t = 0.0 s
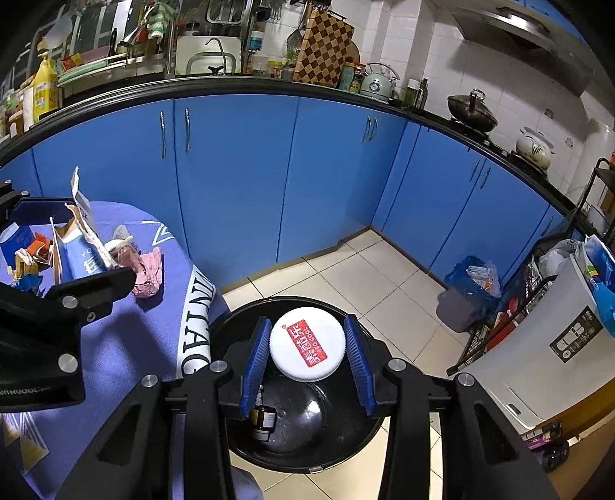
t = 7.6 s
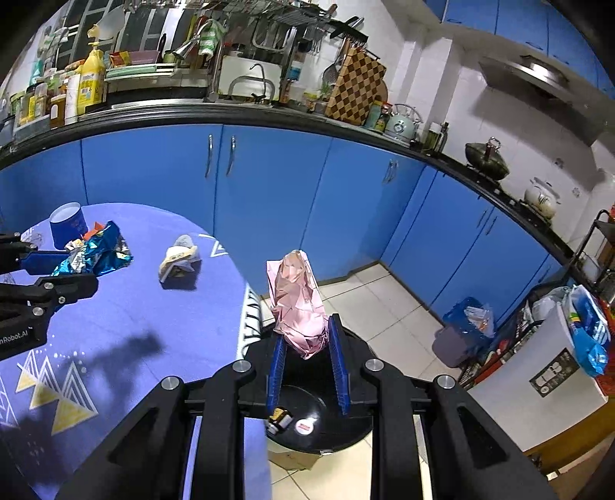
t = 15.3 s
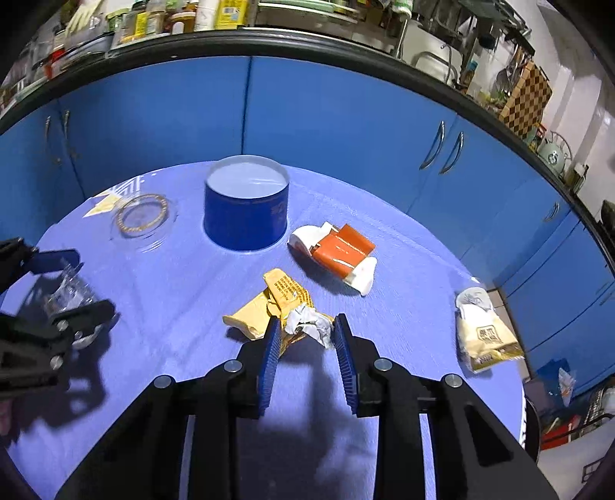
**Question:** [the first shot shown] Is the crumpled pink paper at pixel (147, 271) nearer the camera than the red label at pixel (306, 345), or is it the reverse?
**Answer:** red label

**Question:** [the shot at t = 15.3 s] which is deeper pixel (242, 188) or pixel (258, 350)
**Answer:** pixel (242, 188)

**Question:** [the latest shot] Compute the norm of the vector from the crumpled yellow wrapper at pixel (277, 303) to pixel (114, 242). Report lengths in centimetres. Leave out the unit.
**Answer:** 16.8

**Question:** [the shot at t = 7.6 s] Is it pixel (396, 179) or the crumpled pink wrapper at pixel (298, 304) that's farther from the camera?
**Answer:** pixel (396, 179)

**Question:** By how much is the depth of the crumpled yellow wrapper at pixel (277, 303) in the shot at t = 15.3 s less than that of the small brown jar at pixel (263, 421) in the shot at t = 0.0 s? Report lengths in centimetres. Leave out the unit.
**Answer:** 19.7

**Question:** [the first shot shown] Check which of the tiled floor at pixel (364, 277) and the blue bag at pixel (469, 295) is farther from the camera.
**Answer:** tiled floor

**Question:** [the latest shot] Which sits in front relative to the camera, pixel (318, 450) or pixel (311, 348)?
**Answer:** pixel (318, 450)

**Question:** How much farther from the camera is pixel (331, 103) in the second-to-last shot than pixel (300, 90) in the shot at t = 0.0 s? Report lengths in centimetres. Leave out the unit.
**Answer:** 43.4

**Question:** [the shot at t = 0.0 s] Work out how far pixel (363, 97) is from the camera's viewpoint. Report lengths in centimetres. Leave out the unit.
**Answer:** 73.0

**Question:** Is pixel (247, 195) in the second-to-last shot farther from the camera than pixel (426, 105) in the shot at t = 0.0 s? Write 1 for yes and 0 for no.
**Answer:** 0

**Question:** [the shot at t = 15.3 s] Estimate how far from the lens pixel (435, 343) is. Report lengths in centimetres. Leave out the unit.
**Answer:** 17.5

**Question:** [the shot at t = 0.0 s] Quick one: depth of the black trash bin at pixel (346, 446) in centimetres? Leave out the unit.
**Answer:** 20.4

